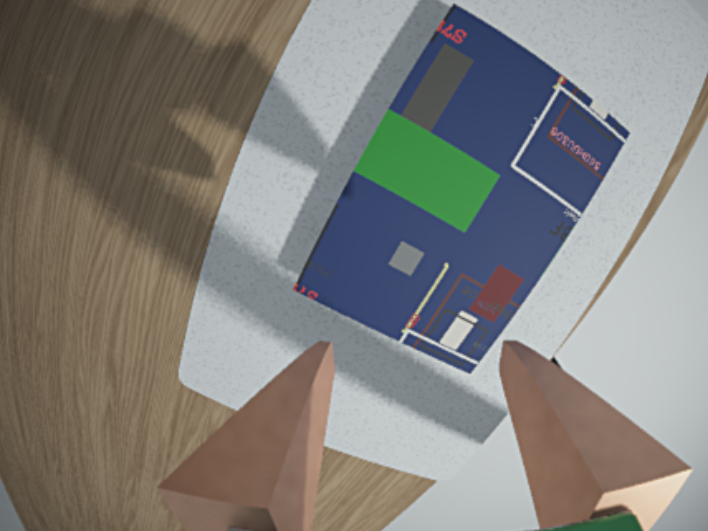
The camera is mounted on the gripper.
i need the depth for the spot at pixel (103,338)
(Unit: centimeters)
32.8 cm
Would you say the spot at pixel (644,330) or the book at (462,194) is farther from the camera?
The spot at pixel (644,330)
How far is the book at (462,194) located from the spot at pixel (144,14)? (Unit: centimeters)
28.4 cm
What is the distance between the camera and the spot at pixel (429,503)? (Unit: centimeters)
138.2 cm
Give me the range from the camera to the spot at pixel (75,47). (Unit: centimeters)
23.4 cm
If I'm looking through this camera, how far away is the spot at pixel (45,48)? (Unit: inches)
9.2 in
